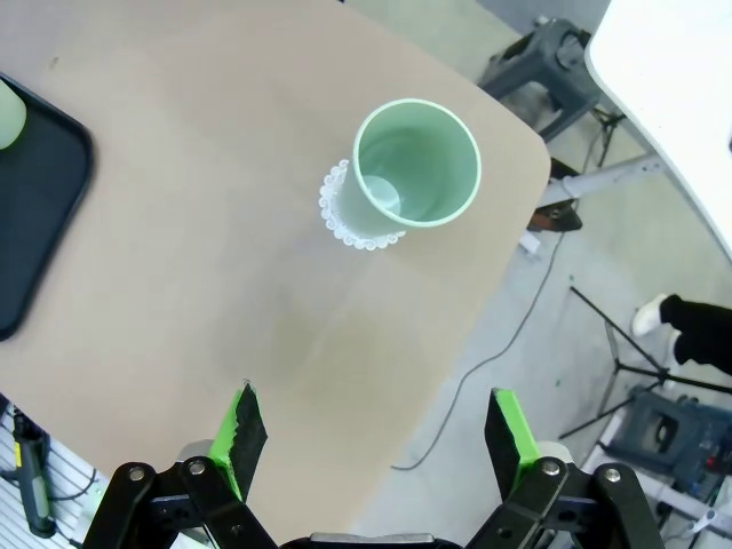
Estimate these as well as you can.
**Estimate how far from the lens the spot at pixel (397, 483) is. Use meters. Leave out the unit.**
1.42

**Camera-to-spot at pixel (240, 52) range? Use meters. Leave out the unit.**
0.38

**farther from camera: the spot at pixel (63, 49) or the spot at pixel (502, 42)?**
spot at pixel (502, 42)

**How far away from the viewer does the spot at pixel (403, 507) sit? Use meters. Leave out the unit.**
1.43

